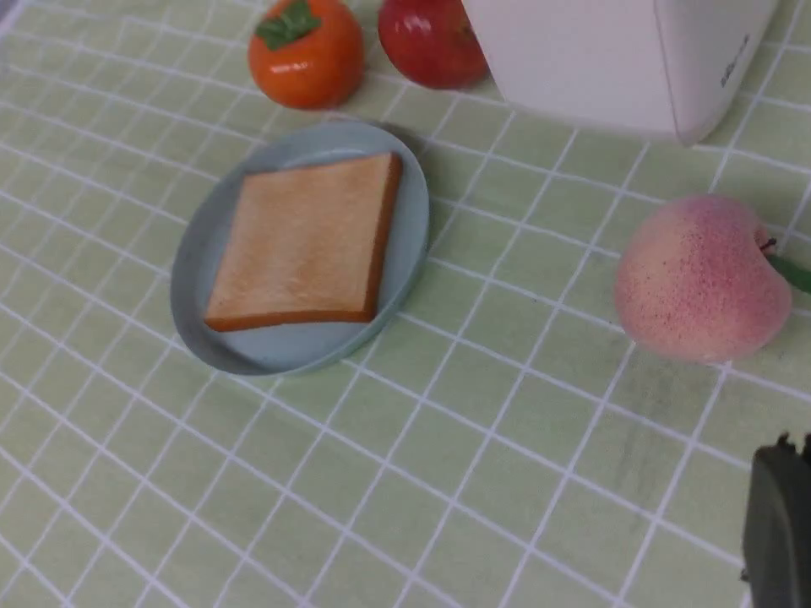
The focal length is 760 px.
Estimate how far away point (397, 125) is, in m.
0.535
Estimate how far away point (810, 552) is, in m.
0.085
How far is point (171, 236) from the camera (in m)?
0.565
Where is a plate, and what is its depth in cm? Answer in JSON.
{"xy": [297, 347], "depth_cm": 47.3}
